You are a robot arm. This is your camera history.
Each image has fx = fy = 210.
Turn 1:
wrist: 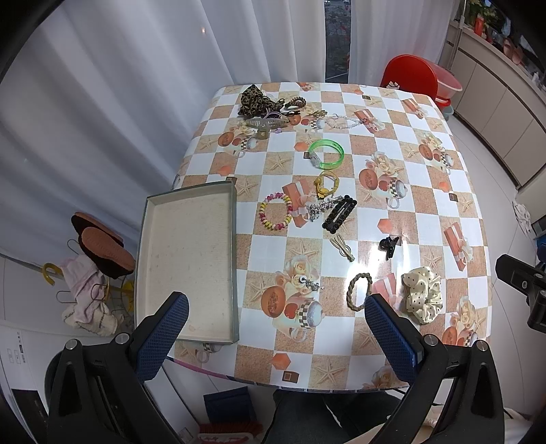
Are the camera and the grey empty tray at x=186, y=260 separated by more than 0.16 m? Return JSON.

{"result": true}

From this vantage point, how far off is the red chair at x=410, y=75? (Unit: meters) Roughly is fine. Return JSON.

{"result_m": 0.70}

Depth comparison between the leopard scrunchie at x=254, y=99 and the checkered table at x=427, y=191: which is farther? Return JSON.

{"result": "leopard scrunchie"}

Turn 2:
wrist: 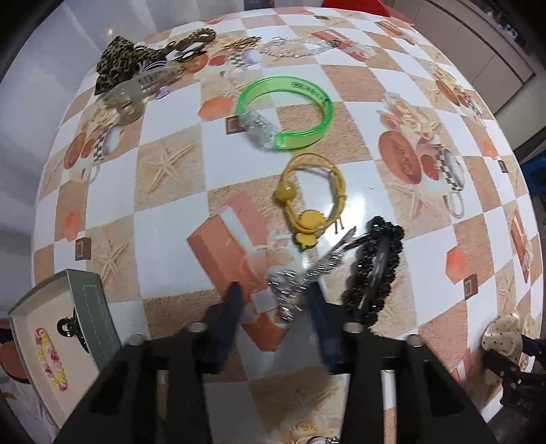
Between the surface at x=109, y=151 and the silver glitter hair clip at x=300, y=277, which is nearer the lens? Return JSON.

{"result": "silver glitter hair clip at x=300, y=277"}

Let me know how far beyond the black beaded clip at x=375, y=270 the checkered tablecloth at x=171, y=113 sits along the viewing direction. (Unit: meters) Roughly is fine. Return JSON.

{"result_m": 0.03}

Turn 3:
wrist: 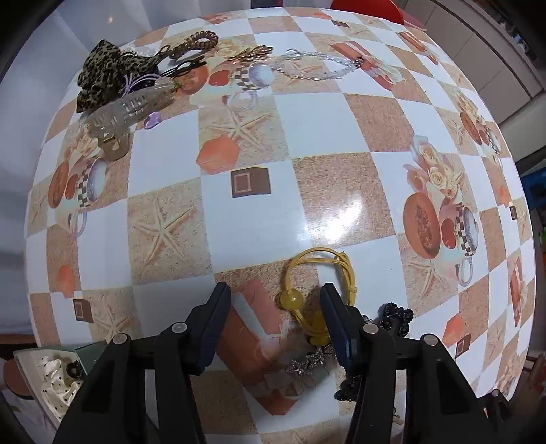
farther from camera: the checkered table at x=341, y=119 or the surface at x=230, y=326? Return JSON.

{"result": "checkered table at x=341, y=119"}

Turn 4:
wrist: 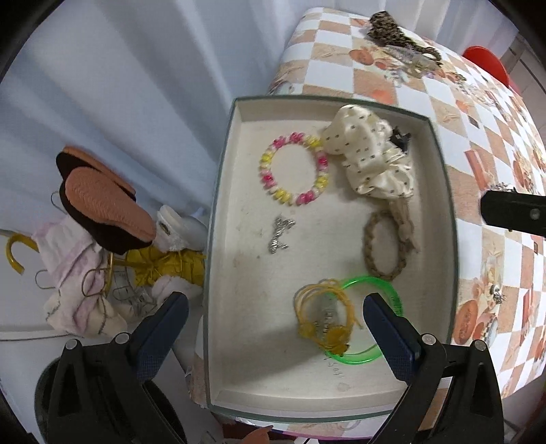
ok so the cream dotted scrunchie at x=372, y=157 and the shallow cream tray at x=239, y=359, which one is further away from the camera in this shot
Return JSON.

{"result": "shallow cream tray"}

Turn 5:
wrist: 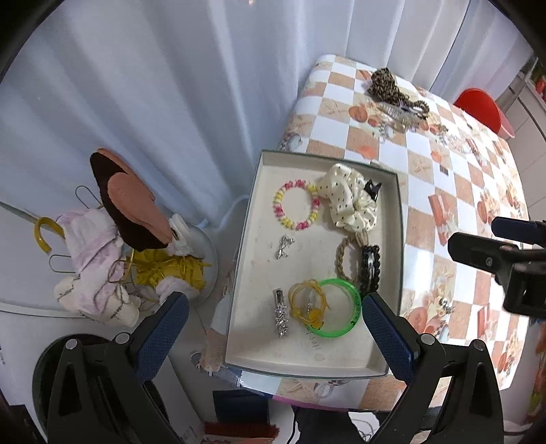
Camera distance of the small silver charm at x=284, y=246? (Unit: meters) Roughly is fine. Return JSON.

{"result_m": 0.28}

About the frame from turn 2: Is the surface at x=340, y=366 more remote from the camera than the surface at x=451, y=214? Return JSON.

{"result": false}

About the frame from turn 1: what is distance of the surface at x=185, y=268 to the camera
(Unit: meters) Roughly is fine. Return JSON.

{"result_m": 0.38}

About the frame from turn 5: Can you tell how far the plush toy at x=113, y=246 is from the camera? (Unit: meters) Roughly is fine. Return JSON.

{"result_m": 0.39}

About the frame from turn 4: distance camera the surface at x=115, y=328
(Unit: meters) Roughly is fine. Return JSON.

{"result_m": 0.28}

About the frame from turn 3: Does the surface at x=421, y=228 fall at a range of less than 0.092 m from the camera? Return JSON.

{"result": false}

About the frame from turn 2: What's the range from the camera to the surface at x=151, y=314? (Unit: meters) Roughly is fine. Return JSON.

{"result_m": 0.12}

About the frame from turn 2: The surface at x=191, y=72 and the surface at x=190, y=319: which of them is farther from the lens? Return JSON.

{"result": "surface at x=191, y=72"}

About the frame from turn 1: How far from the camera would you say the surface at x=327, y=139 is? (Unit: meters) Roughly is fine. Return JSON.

{"result_m": 0.42}

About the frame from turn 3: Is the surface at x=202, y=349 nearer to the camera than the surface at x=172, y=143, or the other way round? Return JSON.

{"result": "surface at x=202, y=349"}

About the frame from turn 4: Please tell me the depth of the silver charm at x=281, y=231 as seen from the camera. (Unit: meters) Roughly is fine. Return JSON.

{"result_m": 0.18}

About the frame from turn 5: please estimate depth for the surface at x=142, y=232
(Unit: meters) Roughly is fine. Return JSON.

{"result_m": 0.39}

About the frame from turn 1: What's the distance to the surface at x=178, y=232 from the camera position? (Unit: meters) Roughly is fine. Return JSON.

{"result_m": 0.40}

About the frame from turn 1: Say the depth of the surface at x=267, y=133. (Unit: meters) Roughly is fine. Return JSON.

{"result_m": 0.47}

